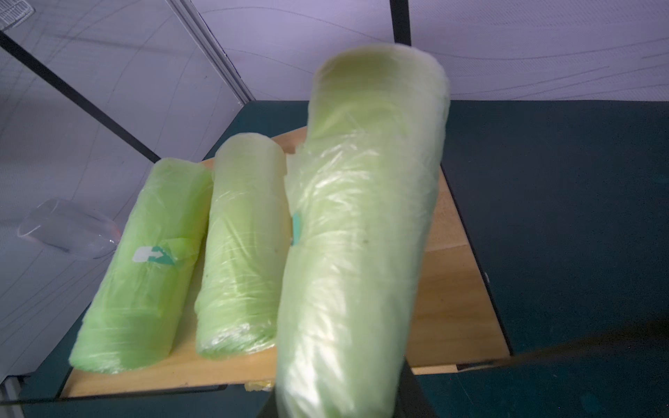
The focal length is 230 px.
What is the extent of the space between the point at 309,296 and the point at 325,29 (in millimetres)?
523

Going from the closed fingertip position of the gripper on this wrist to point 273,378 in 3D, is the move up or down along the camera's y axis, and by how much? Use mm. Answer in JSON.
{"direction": "down", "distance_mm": 41}

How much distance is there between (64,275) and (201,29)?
0.580 m

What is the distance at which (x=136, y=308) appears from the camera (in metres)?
0.144

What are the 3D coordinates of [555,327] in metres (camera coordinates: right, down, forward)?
(0.221, 0.117, 0.239)

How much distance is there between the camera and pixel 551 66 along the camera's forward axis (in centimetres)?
35.5

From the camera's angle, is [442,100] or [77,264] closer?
[442,100]

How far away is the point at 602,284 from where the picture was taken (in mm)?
245

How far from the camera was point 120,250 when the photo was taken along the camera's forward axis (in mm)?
161

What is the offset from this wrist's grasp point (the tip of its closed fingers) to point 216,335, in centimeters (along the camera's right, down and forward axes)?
(-6.2, 1.1, 2.3)

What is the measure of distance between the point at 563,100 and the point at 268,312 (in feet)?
1.697

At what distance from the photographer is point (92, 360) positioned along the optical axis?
5.18 inches

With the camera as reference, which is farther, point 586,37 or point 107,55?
point 107,55

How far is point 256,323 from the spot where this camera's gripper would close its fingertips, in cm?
4.7

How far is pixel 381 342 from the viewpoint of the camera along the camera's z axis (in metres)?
0.066

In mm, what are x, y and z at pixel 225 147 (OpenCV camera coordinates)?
(-89, -43, 186)

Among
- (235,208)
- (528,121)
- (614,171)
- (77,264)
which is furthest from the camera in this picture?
(77,264)

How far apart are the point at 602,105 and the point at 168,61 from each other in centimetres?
84.8

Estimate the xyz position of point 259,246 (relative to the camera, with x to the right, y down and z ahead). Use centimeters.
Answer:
(-4.8, 2.3, 14.2)

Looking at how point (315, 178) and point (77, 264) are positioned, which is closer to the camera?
point (315, 178)

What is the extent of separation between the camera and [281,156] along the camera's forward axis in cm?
19.0

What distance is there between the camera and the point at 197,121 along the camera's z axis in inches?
25.12

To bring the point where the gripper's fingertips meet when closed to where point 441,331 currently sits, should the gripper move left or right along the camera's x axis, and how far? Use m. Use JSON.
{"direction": "right", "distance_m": 0.051}

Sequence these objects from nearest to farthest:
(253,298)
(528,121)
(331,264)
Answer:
(331,264) → (253,298) → (528,121)

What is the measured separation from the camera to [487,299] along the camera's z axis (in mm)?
118

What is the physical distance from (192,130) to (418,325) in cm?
71.5

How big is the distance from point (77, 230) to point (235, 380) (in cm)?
39.6
